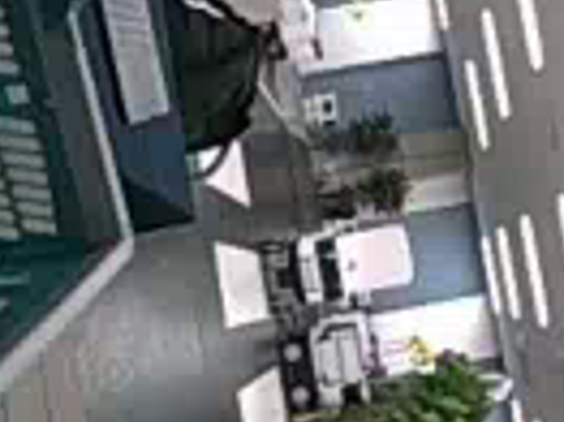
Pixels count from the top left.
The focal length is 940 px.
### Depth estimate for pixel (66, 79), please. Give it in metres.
Looking through the camera, pixel (66, 79) is about 0.461 metres away.

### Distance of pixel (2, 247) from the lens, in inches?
The camera sees pixel (2, 247) at a depth of 19.7 inches.

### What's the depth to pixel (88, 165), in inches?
Relative to the camera, pixel (88, 165) sits at a depth of 18.5 inches.

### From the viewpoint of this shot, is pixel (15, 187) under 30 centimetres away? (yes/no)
No

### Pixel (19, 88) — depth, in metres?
The z-distance from the camera to pixel (19, 88) is 0.466 metres.

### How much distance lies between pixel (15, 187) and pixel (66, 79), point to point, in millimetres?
distance from pixel (15, 187) to pixel (66, 79) is roughly 65 millimetres

